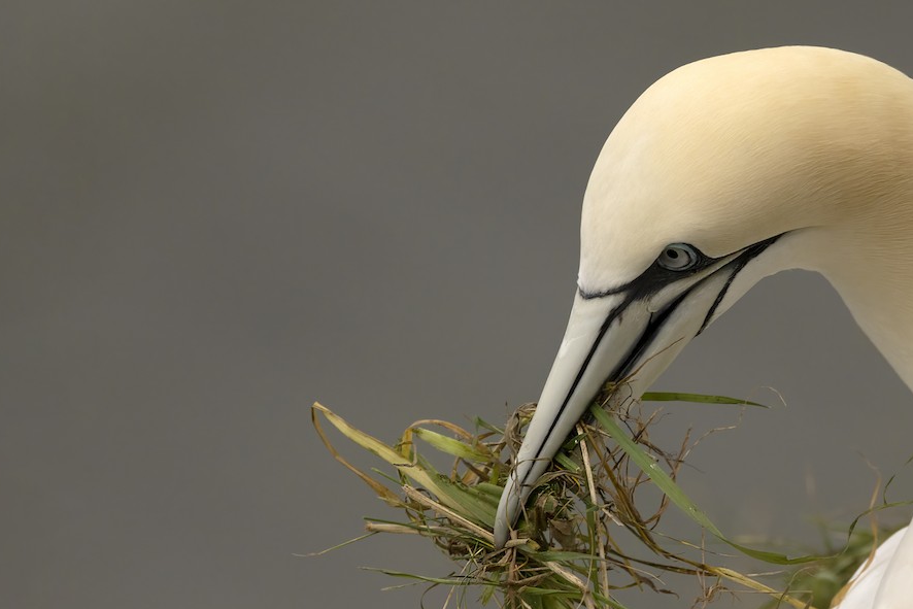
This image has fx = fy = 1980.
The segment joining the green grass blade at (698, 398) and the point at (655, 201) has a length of 115 mm.
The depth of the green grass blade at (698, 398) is 741 mm.
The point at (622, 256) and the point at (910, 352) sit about 128 mm from each other.
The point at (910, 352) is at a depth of 726 mm.
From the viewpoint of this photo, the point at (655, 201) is 649 mm away.
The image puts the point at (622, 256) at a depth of 666 mm.
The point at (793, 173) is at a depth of 650 mm.
